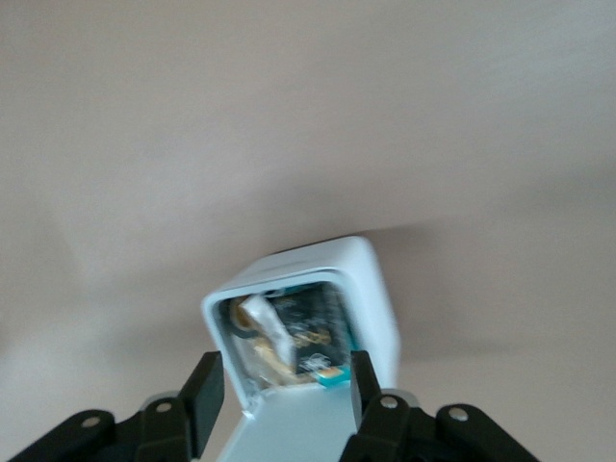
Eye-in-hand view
1. Does the open bin at (370, 288) lie left or right of the jaws?
right
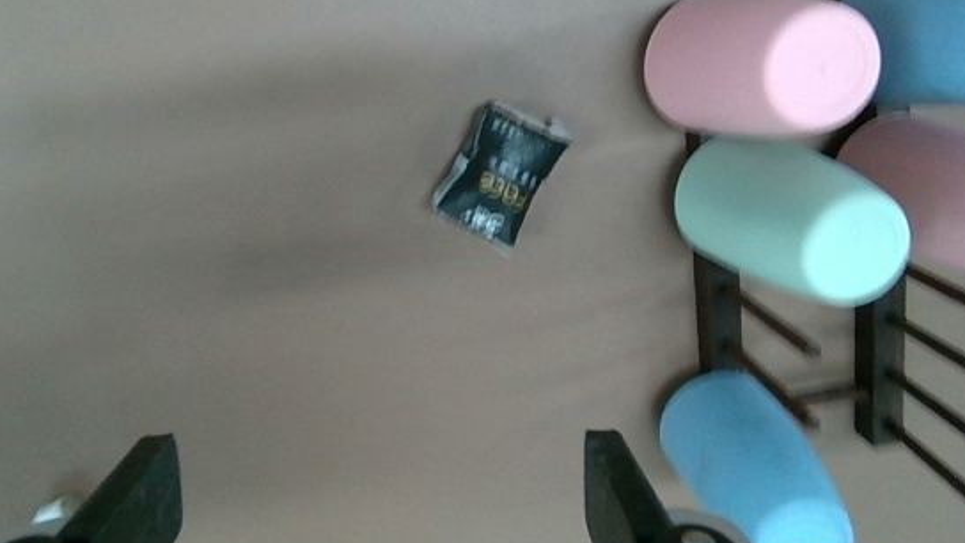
2. Does the wrapper lie left or right of the jaws?
right
